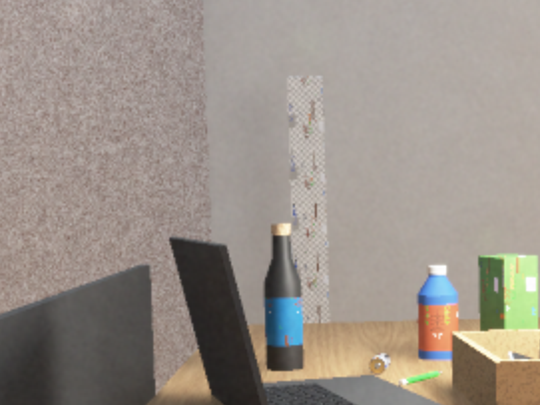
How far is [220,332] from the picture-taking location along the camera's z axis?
1408 mm

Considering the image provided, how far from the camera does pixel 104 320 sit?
6.635 feet

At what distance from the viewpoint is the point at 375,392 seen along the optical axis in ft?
5.025

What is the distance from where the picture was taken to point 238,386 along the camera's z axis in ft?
4.553

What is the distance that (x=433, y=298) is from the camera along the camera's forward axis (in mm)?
1884

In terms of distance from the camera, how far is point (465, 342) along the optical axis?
153.6 centimetres

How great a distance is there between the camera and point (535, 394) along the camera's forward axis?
1346 mm
